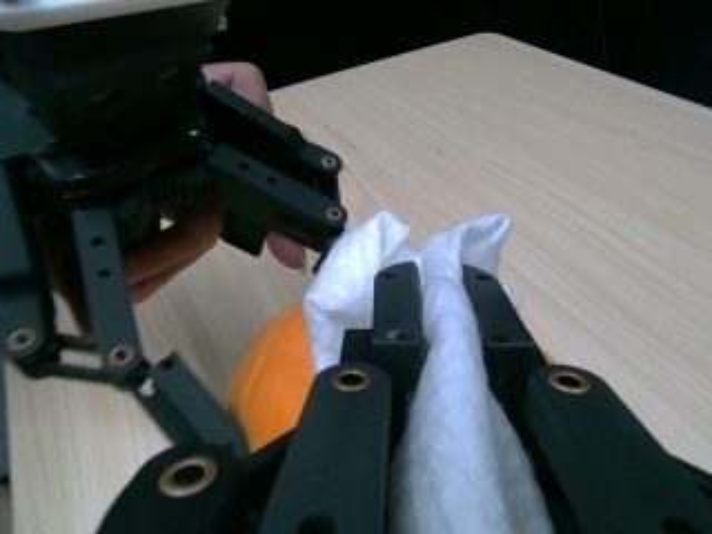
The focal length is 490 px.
Depth comparison of the spot at pixel column 597, row 25 and the white wipe at column 446, row 443: the farther is the spot at pixel column 597, row 25.
From the white wipe at column 446, row 443 to the spot at pixel column 212, row 132 it is 6.0in.
Seen from the camera, the spot at pixel column 212, row 132 lies at a depth of 7.0in.
In this image, the depth of the spot at pixel column 386, row 183 is roughly 15.6in.
The image puts the spot at pixel column 36, row 165 at a depth of 5.6in.
The camera is separated from the spot at pixel column 297, row 290 by 12.3in.
